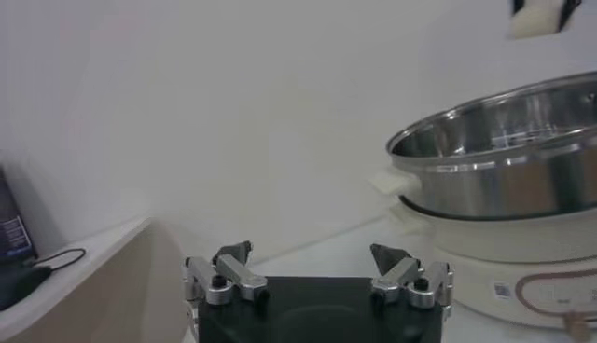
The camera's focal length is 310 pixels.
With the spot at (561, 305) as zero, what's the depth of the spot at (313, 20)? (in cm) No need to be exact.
30 centimetres
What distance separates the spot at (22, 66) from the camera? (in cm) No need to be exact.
64 centimetres
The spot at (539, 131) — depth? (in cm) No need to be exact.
46 centimetres
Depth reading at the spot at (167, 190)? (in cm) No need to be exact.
70 centimetres
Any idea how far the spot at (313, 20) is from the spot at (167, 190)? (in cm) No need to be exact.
49 centimetres
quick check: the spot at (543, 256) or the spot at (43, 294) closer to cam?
the spot at (543, 256)
